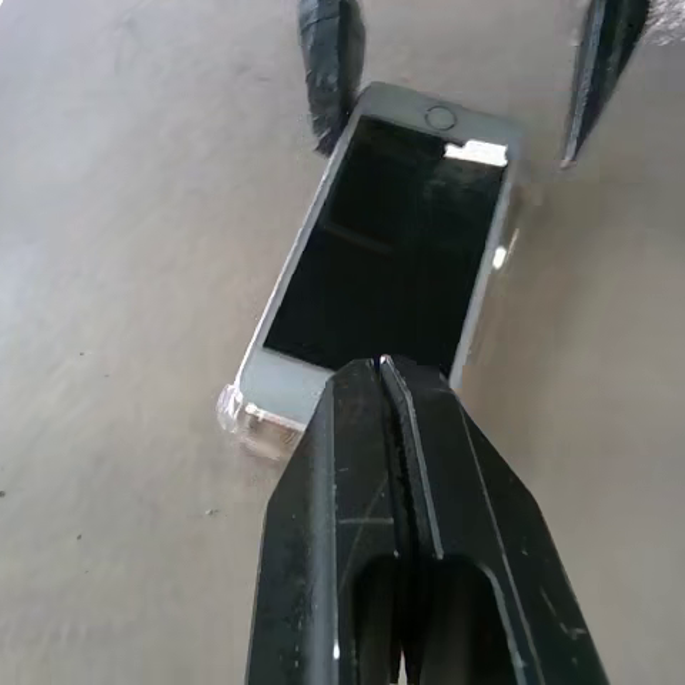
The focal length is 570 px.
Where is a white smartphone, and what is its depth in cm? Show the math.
Location: (387, 270)
Endpoints: (295, 242), (480, 301)
Size in the image = sqrt((480 - 295)^2 + (301 - 242)^2) = 194 px
True size ≈ 5.4 cm
Distance from the camera = focal length * true size / size in the image = 570 * 5.4 / 194 = 15.9 cm
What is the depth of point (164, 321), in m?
0.18
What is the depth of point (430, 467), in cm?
6.4
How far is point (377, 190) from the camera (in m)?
0.17
